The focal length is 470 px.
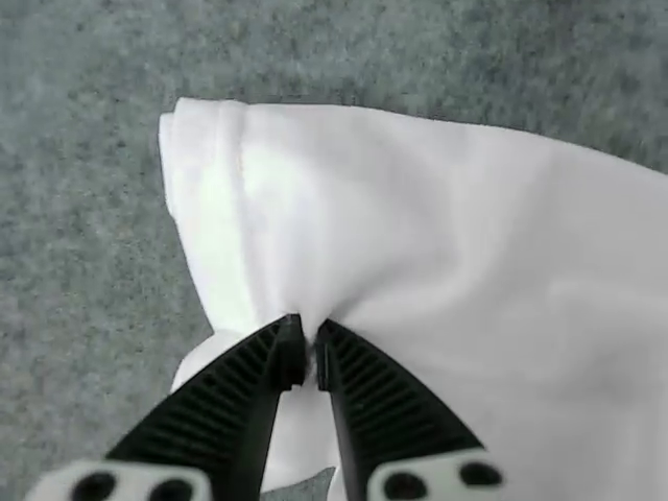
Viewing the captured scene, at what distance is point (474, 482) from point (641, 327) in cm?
10.2

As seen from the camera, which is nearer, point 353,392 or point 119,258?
point 353,392

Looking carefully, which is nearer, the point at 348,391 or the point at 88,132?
the point at 348,391

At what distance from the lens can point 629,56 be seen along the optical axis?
14.9 centimetres

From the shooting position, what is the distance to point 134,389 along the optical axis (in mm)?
166

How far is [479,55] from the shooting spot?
5.88 inches

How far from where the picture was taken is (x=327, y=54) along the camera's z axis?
0.491ft

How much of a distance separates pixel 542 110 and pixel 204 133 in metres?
0.106

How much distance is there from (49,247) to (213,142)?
0.069 meters

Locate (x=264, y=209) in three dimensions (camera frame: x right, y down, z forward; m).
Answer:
(-0.017, -0.011, 0.141)

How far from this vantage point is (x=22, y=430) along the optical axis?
169 mm

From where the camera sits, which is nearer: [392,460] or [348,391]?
[392,460]

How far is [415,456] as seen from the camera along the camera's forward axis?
0.080 metres

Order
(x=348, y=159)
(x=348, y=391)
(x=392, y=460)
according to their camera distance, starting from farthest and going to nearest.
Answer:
(x=348, y=159) > (x=348, y=391) > (x=392, y=460)

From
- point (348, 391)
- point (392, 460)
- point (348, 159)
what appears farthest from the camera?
point (348, 159)

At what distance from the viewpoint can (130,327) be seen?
16.3 cm

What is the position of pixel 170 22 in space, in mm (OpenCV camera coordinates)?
(-48, -70, 149)

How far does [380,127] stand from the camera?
14.2 cm

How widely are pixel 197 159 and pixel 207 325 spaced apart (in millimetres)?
57

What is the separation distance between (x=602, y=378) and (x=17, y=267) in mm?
193

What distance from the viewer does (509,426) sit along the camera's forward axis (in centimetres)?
14.8

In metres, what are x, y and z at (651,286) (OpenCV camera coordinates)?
(0.099, 0.012, 0.144)

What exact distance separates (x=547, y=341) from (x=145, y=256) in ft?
0.432
